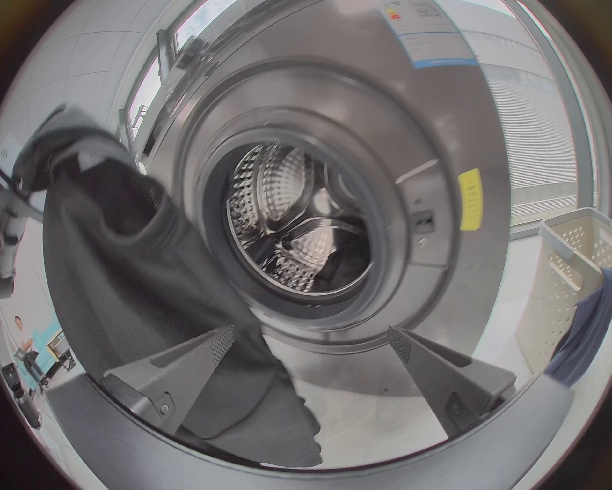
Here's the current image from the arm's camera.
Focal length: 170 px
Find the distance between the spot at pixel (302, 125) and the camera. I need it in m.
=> approximately 0.143 m
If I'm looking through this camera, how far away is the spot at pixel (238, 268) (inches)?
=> approximately 13.5 in
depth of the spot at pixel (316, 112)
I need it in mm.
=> approximately 133 mm
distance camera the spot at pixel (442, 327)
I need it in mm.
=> approximately 169 mm
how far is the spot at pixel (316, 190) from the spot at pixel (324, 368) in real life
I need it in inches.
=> approximately 18.1 in
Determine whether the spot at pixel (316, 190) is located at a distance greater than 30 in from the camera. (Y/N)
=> N
